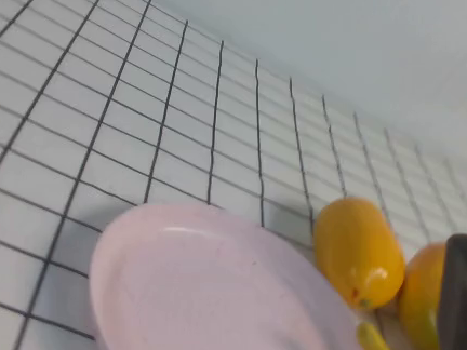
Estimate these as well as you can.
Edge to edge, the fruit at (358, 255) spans 6.0 cm.
